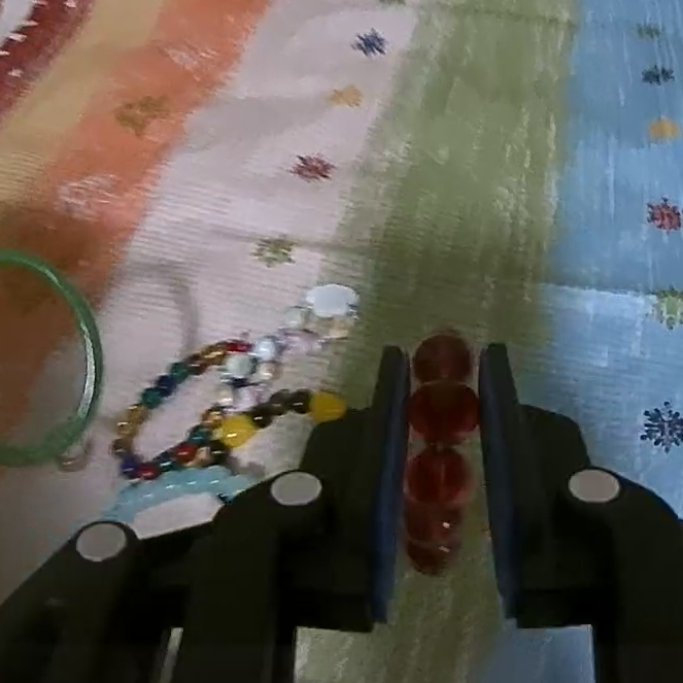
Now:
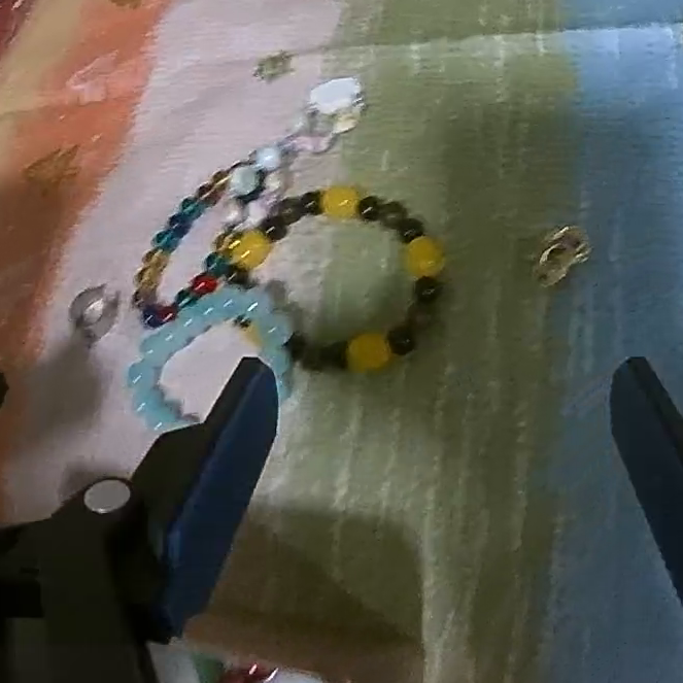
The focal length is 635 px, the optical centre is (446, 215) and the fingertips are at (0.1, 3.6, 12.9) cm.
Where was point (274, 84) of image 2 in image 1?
[272, 270]
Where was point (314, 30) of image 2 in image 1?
[316, 223]
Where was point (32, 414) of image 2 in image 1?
out of view
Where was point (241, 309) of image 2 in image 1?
[222, 486]
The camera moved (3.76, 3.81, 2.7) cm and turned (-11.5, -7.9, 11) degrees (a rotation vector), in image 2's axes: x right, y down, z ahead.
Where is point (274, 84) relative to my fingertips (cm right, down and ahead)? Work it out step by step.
Same point in image 1: (272, 270)
Lens distortion: small
Corrected for the turn = (272, 270) rotated by (11.5, 7.9, -11) degrees = (364, 166)
Parallax in x = 364 − 274 = 90 px
Pixels from centre = 364 − 446 = -82 px
Depth = (focal length × move right − pixels from centre × move ahead) ÷ parallax = (635 × 3.76 − (-82) × 2.7) ÷ 90 = (2387.6 − (-221.4)) ÷ 90 = 2609 ÷ 90 = 29.0 cm
Right of the camera ≈ -8.2 cm
Down from the camera ≈ -6.2 cm
From the fingertips = (right, down, depth) − fingertips = (-8.2, -6.2, 29.0) − (0.1, 3.6, 12.9) = (-8.3, -9.8, 16.1) cm
If I closed now, would that point be between the fingertips? no
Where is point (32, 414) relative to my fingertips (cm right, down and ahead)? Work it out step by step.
Same point in image 1: out of view, so can't triangulate
Depth ≈ 22.7 cm
Right of the camera ≈ -18.4 cm
Down from the camera ≈ 8.8 cm
From the fingertips = (right, down, depth) − fingertips = (-18.4, 8.8, 22.7) − (0.1, 3.6, 12.9) = (-18.5, 5.2, 9.8) cm
If I closed now, would that point be between the fingertips? no
